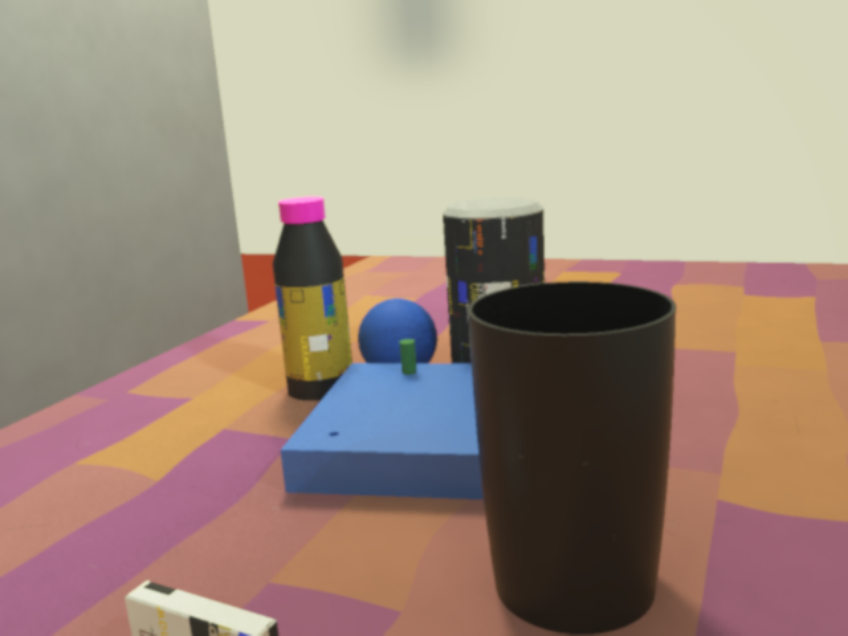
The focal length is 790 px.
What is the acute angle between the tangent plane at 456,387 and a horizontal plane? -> 0 deg
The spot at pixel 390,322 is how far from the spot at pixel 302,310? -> 6 centimeters
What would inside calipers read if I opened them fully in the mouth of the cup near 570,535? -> 7 centimeters
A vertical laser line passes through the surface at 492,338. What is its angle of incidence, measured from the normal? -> 90 deg
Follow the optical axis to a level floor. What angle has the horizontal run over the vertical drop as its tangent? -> 74 deg
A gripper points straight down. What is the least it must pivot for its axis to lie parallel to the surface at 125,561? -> 90 deg
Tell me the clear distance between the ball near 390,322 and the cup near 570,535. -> 21 centimeters
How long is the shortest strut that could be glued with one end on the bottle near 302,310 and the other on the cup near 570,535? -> 22 centimeters
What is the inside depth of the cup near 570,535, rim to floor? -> 11 centimeters
